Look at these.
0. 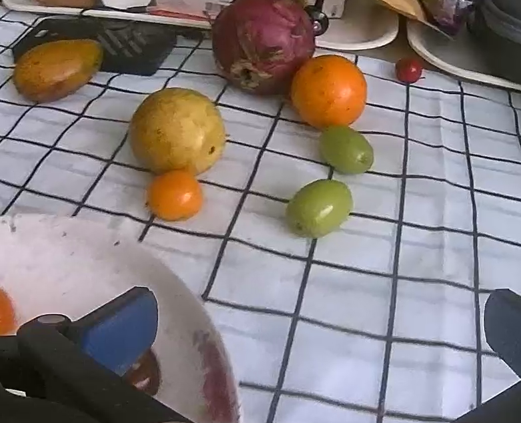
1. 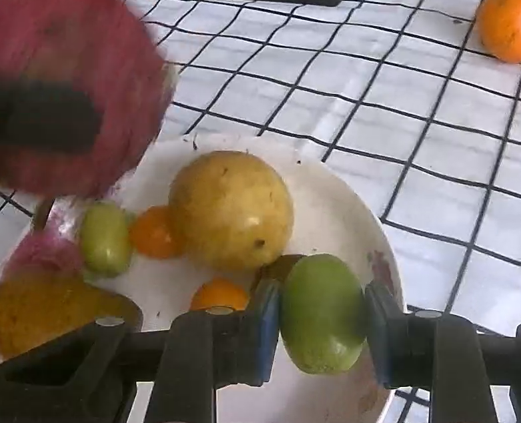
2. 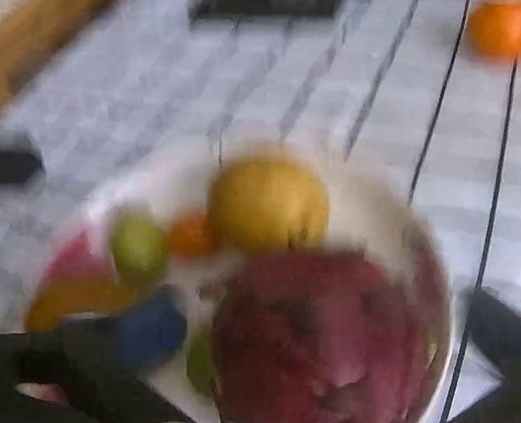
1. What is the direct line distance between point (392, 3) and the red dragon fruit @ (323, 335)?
That's roughly 36.5 centimetres.
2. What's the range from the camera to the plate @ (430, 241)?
20.9 centimetres or so.
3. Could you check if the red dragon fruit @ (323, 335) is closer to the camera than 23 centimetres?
yes
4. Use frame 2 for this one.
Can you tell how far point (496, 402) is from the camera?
6.3 centimetres from the camera.
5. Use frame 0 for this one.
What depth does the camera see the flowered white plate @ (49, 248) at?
Around 24.0 centimetres.
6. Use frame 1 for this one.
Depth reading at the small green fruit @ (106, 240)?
24.1 centimetres.
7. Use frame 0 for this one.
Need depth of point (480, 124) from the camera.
Its depth is about 36.2 centimetres.
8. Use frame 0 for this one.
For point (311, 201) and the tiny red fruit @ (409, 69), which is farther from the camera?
Farther: the tiny red fruit @ (409, 69)
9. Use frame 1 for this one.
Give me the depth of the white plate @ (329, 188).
Roughly 23.2 centimetres from the viewpoint.
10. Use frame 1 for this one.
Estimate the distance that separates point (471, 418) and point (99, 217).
Estimated: 21.6 centimetres.
